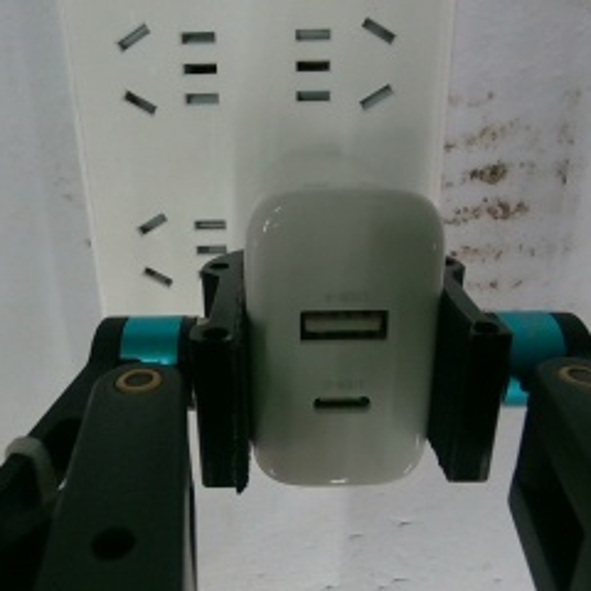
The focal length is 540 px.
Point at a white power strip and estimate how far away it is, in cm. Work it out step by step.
Location: (245, 97)
Edge pixels: (82, 157), (442, 157)
Span in the image = 442 - 82 = 360 px
True span ≈ 8.4 cm
Depth = focal length * true span / span in the image = 540 * 8.4 / 360 = 12.6 cm
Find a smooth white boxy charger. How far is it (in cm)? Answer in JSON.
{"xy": [343, 264], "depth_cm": 8.9}
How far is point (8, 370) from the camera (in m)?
0.18
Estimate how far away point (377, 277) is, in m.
0.09
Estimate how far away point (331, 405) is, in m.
0.10
